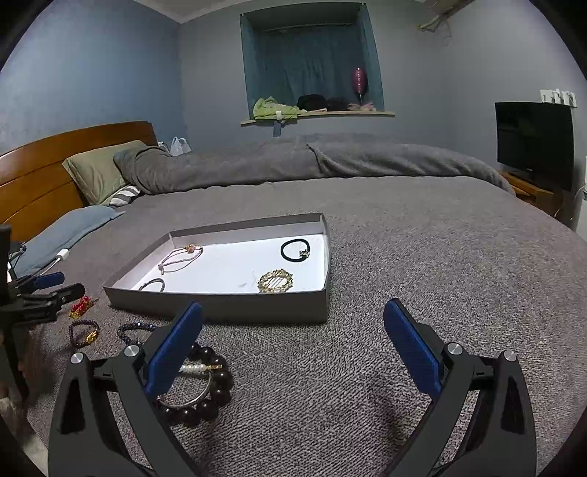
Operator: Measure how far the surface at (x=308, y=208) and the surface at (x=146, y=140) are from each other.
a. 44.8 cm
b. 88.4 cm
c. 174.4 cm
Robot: c
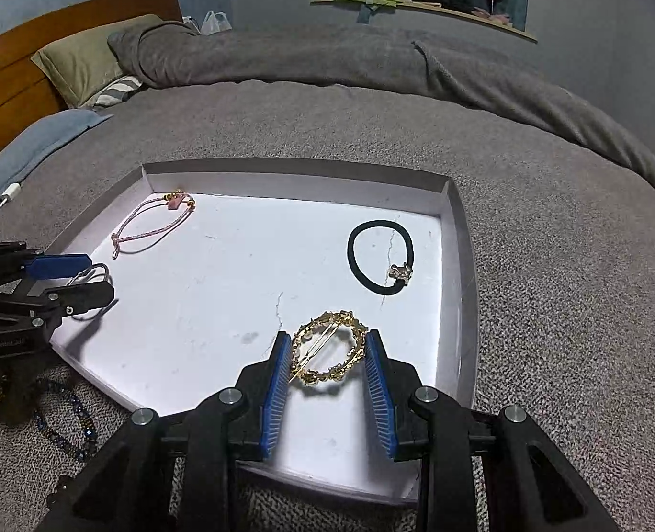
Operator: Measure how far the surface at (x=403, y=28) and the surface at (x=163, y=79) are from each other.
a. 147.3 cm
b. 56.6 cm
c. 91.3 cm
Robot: c
